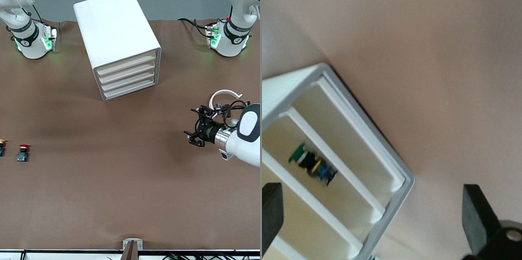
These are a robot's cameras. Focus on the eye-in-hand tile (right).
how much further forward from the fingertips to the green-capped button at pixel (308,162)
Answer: 13.2 inches
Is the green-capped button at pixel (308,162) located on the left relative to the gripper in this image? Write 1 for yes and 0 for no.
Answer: 1
